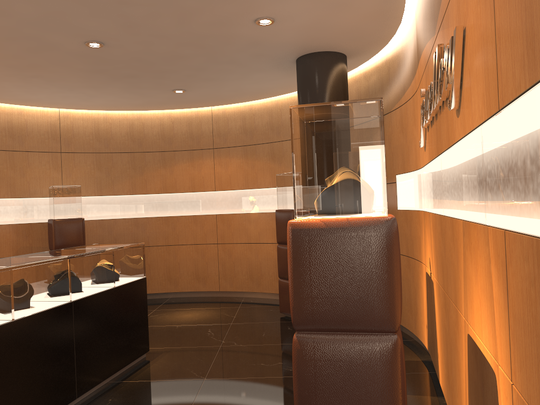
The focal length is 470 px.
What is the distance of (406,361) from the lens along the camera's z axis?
4.52 m

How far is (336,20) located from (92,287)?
3345 millimetres

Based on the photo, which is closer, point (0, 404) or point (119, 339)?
point (0, 404)

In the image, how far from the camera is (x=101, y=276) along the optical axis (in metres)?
4.25

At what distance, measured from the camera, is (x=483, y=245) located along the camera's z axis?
6.29ft

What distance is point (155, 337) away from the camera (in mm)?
5774

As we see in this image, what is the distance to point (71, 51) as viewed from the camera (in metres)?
5.02

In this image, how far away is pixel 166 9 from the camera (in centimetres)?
408

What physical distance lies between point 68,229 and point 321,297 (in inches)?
236

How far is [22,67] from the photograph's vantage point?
18.1 feet

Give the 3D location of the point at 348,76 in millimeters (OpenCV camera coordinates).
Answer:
(1089, -1745, 6461)

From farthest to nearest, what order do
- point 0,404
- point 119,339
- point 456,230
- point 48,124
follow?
point 48,124, point 119,339, point 0,404, point 456,230

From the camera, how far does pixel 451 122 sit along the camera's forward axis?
2.58 meters

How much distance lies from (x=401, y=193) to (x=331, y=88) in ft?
4.74

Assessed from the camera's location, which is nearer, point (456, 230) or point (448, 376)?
point (456, 230)

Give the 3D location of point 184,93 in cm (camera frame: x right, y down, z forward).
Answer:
(-130, -165, 707)

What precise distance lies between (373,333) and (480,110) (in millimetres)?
1007

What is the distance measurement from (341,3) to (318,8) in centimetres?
21

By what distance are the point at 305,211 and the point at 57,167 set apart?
22.4 ft

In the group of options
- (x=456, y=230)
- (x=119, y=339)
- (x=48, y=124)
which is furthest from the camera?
(x=48, y=124)

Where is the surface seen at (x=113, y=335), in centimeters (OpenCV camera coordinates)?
(-147, 124, 438)

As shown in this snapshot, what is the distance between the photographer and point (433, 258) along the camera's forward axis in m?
3.72

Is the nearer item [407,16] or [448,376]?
[448,376]
